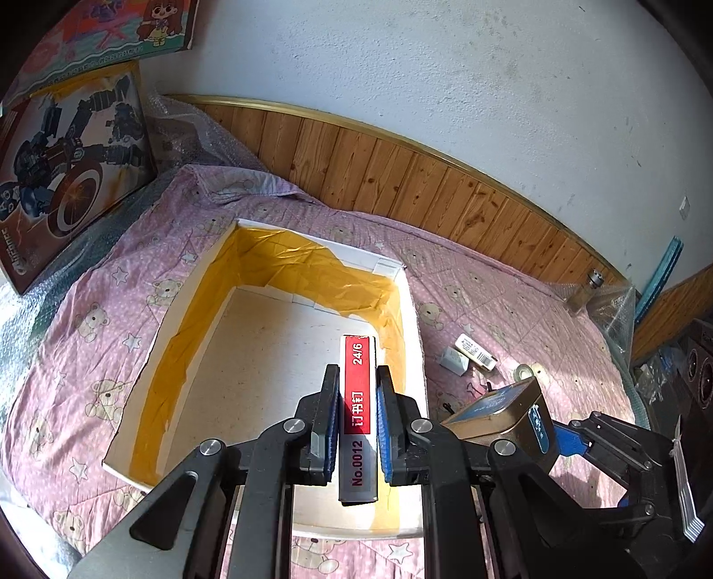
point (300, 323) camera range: 383 millimeters
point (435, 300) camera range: 517 millimeters
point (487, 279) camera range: 677 millimeters
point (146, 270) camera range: 336 millimeters
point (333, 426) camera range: 85 millimeters
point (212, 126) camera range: 479 millimeters
